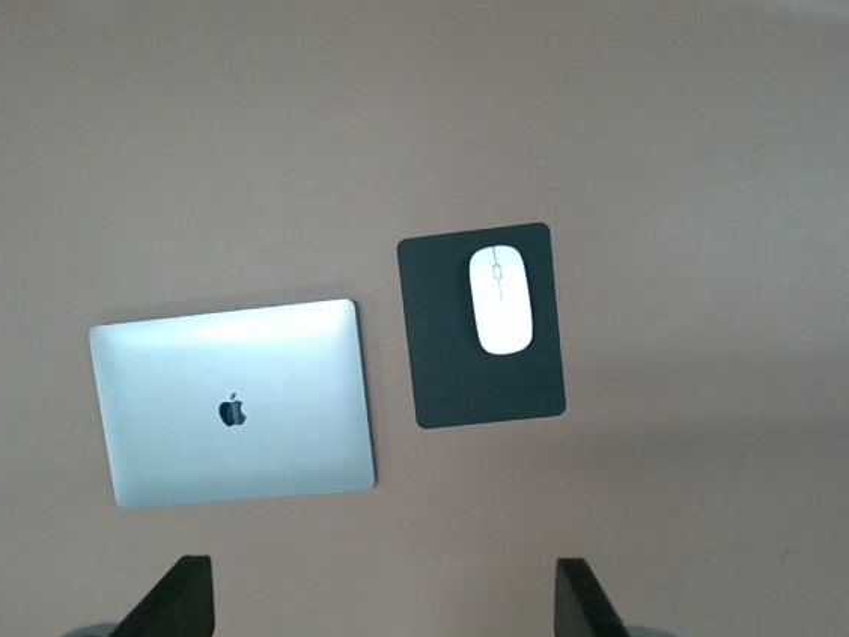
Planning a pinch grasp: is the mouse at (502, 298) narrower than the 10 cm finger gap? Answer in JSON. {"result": true}
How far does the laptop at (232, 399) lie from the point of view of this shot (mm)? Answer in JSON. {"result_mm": 649}
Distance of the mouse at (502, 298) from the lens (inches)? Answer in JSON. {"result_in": 23.9}
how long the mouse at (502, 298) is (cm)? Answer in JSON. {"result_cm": 11.5}
